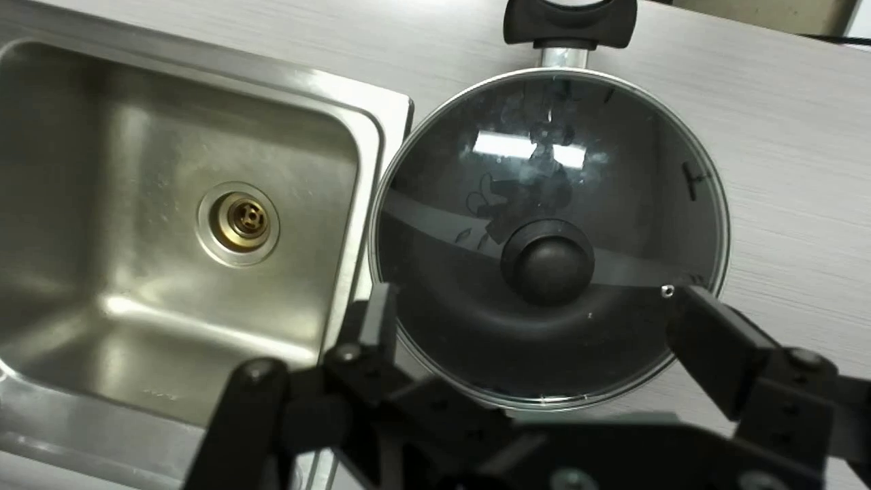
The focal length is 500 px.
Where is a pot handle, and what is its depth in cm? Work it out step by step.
Position in the image: (569, 27)
Endpoints: (503, 24), (634, 24)
Size in pixels = 634 - 503 = 131 px
Physical size ≈ 8.1 cm
Depth = focal length · physical size / size in pixels = 500 · 8.1 / 131 = 30.9 cm
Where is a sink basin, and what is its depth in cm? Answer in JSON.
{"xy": [135, 225], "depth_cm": 71.8}
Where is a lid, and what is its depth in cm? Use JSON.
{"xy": [463, 327], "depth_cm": 39.1}
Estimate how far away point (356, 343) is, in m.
0.122
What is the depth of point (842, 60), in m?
0.401
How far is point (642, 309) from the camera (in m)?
0.354
